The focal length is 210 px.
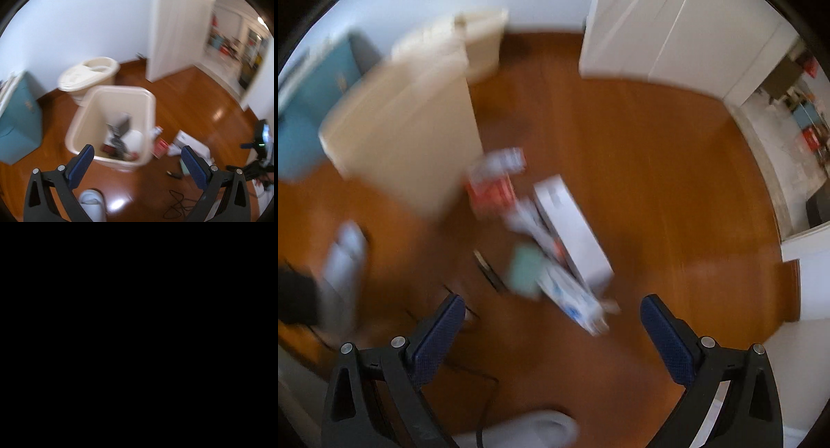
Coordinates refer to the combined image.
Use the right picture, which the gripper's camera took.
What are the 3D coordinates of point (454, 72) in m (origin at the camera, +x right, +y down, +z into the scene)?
(-0.123, -0.208, 0.188)

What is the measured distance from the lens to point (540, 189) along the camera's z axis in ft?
1.287

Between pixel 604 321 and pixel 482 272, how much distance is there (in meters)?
0.229

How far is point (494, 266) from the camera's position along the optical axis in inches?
14.25

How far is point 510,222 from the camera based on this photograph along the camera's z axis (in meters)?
0.385

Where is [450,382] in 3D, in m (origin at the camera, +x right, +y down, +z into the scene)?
(-0.191, 0.275, 0.298)

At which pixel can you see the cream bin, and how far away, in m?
(405, 138), 0.184 m

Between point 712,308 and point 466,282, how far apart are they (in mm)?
506

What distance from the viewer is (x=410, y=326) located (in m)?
0.321

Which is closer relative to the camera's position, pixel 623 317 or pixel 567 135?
pixel 623 317

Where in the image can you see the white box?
[571, 227]

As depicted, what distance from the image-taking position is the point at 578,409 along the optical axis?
295 millimetres

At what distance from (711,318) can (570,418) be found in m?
0.354

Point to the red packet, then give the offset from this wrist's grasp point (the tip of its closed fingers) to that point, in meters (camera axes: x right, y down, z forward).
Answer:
[494, 193], offset (-0.112, -0.120, 0.266)

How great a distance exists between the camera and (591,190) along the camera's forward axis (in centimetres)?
40.1

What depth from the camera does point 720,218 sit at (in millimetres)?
402

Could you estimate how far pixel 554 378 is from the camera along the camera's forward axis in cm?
31.5

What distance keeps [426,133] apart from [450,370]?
0.391 meters
